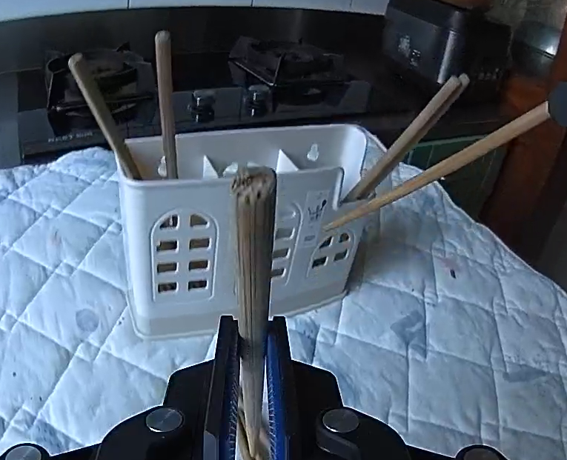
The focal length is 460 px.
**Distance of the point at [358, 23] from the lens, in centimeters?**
~127 cm

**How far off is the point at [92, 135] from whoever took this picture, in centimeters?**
~64 cm

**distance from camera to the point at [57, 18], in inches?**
~34 in

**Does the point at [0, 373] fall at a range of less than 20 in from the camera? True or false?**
true

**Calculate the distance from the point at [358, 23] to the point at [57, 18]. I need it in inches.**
~34 in

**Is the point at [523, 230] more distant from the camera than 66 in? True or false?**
false

